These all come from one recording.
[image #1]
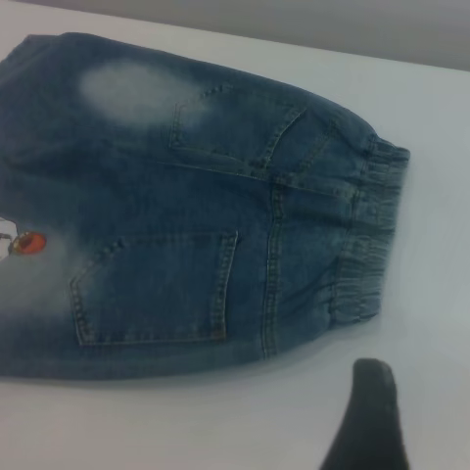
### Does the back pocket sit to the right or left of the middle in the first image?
left

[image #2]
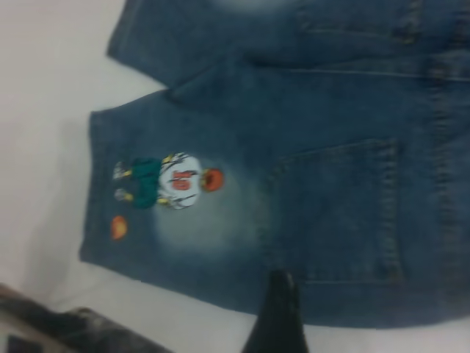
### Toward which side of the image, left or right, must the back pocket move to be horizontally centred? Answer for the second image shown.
left

